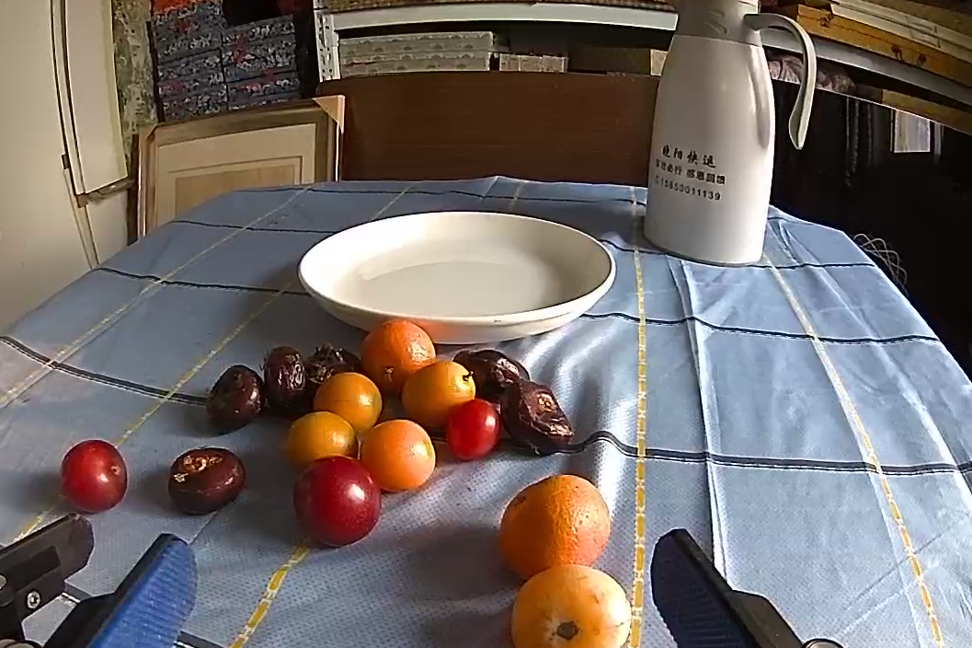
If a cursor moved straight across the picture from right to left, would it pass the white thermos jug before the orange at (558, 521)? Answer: Yes.
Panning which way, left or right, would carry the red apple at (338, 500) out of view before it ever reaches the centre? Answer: Right.
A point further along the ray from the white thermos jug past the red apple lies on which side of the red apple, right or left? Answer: Left.
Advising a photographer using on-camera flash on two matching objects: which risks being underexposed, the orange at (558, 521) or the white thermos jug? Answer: The white thermos jug.
